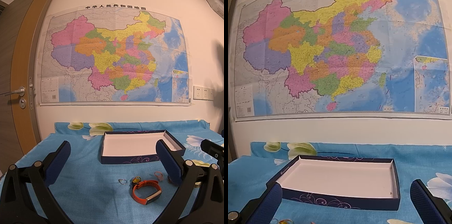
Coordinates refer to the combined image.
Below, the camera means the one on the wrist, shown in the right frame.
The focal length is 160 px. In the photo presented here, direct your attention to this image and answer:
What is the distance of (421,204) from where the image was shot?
77 millimetres

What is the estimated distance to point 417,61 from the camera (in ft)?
1.508

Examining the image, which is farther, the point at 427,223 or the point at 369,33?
the point at 369,33

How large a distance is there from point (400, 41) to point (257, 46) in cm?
56.8

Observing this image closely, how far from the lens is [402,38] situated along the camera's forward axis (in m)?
0.460

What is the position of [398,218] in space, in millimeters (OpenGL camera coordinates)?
(108, -189, -223)

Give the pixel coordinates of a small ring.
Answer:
(274,221)

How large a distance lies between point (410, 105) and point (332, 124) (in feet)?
0.884

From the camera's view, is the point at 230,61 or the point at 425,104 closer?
the point at 425,104

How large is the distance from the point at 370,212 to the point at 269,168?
35.0 centimetres

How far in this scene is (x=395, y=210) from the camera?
0.247 metres

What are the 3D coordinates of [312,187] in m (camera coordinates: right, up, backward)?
(-0.070, -0.180, -0.348)

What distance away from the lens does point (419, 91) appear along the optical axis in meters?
0.469

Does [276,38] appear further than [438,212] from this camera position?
Yes

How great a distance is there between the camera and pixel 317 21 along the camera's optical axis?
20.36 inches

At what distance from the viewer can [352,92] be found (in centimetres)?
51.9

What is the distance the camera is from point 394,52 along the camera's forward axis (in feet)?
1.547

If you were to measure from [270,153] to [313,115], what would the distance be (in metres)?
0.242
